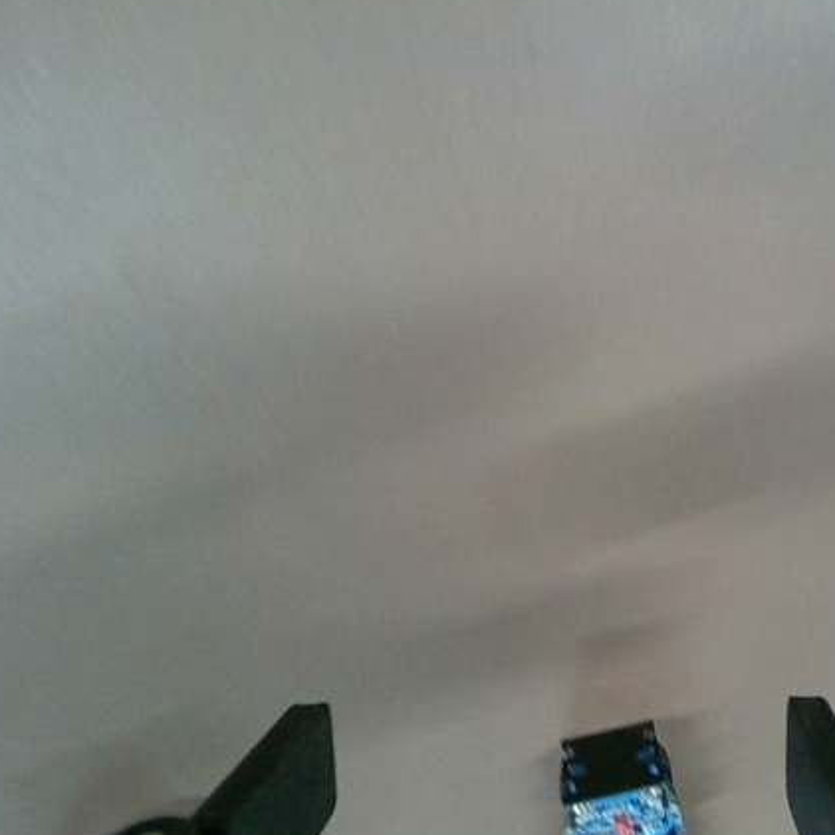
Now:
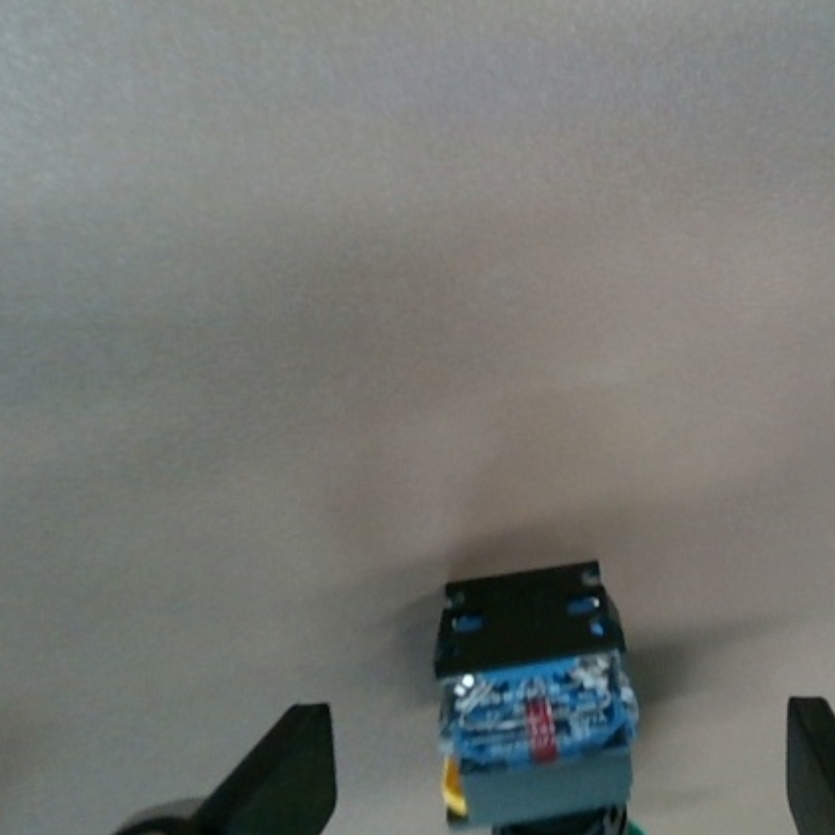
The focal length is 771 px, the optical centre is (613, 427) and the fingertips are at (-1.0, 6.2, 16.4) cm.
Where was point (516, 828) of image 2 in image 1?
out of view
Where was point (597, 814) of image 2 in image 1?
out of view
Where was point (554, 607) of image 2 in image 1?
[628, 756]
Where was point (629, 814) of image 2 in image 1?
out of view
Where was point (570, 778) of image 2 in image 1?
out of view
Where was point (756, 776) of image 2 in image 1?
out of view
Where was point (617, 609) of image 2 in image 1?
[667, 754]
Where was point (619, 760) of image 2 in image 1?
out of view
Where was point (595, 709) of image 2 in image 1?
[656, 818]
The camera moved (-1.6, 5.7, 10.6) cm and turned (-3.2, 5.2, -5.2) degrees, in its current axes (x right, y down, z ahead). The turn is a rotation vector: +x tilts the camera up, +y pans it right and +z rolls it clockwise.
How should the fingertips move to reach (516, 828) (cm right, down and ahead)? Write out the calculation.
In image 1: out of view, so can't triangulate
Depth ≈ 15.4 cm
Right of the camera = (x - centre x) · depth / focal length = (516 - 613) · 15.4 / 771 = -1.9 cm
Down from the camera = (y - centre y) · depth / focal length = (828 - 427) · 15.4 / 771 = 8.0 cm
Offset = (right, down, depth) - fingertips = (-1.9, 8.0, 15.4) - (-1.0, 6.2, 16.4) = (-0.9, 1.8, -1.0) cm
Would the fingertips close on that exact spot? maybe
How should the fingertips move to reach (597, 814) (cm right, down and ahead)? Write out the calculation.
In image 1: out of view, so can't triangulate
Depth ≈ 15.6 cm
Right of the camera = (x - centre x) · depth / focal length = (597 - 613) · 15.6 / 771 = -0.3 cm
Down from the camera = (y - centre y) · depth / focal length = (814 - 427) · 15.6 / 771 = 7.8 cm
Offset = (right, down, depth) - fingertips = (-0.3, 7.8, 15.6) - (-1.0, 6.2, 16.4) = (0.7, 1.6, -0.8) cm
Would the fingertips close on that exact spot? maybe
